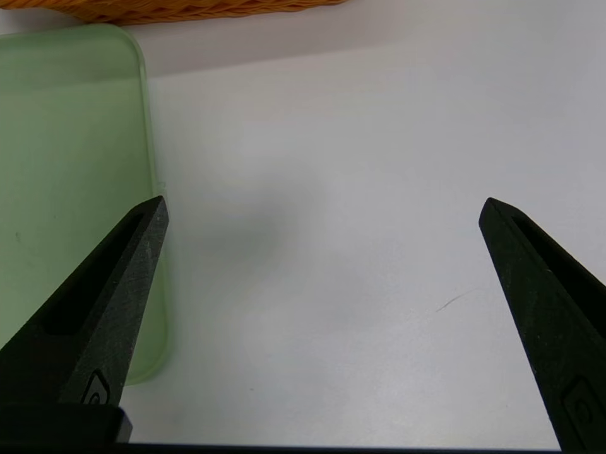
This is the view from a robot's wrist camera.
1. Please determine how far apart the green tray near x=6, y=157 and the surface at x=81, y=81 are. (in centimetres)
approx 8.2 cm
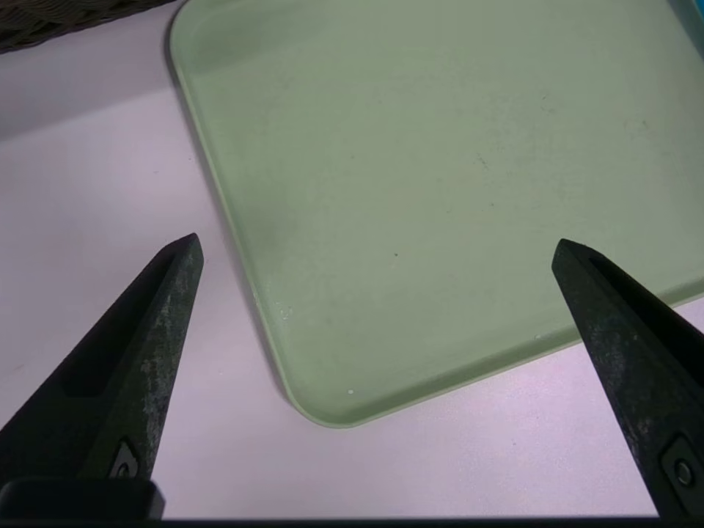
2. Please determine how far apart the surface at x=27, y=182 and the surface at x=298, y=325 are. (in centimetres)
approx 18.1 cm
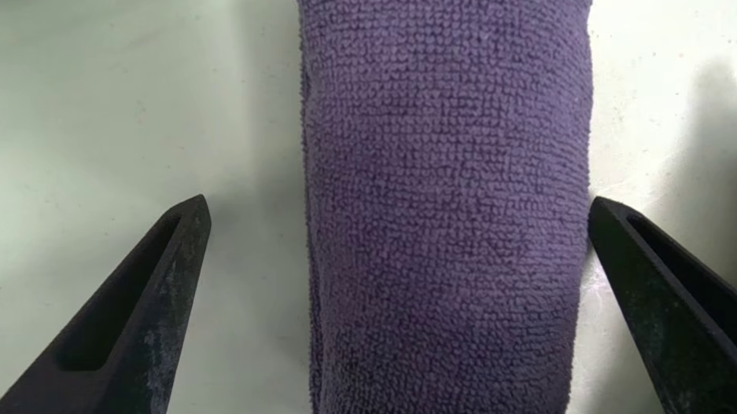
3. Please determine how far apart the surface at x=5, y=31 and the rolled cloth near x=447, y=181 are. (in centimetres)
approx 11.9 cm
